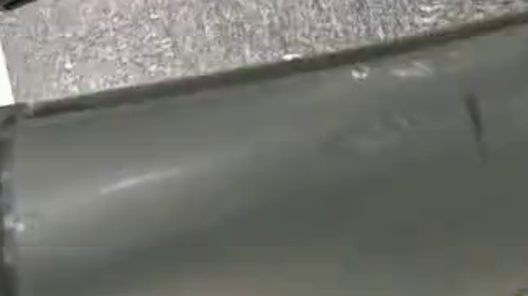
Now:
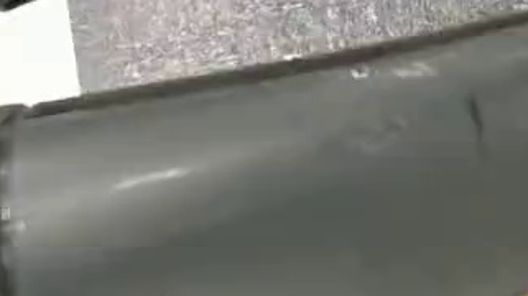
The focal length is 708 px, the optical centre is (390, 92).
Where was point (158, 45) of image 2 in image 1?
[90, 32]
